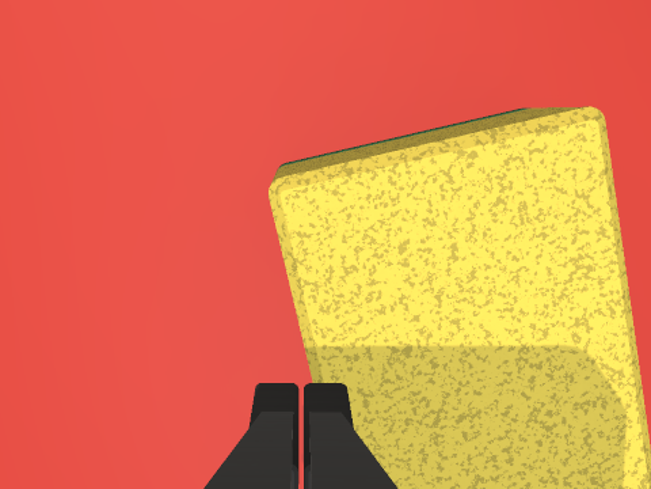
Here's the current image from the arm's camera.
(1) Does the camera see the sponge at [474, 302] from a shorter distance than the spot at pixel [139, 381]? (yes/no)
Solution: Yes
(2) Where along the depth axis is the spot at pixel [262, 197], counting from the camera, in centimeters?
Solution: It's about 14.3 centimeters away.
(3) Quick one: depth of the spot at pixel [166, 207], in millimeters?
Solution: That's 142 millimeters.
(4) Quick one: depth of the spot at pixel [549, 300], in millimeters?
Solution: 112 millimeters or so.
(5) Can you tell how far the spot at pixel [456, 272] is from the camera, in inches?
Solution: Around 4.4 inches.
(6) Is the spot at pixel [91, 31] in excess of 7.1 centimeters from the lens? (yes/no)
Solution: Yes
